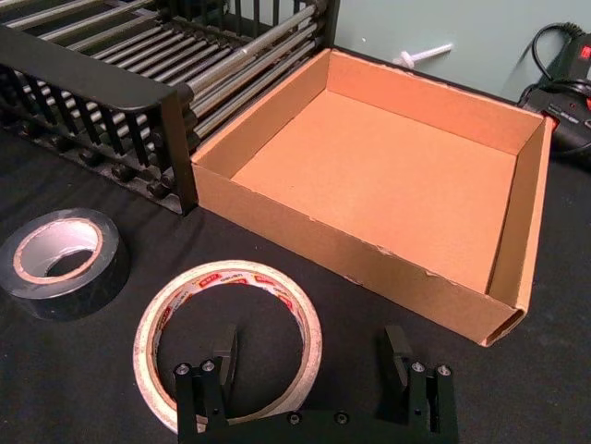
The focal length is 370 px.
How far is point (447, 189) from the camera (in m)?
0.279
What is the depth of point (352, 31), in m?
0.432
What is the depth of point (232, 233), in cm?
23.7
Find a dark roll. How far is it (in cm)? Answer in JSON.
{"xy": [60, 263], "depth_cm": 21.3}
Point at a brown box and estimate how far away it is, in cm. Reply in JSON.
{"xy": [350, 244], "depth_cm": 19.6}
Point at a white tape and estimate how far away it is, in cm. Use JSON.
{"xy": [243, 277], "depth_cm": 21.0}
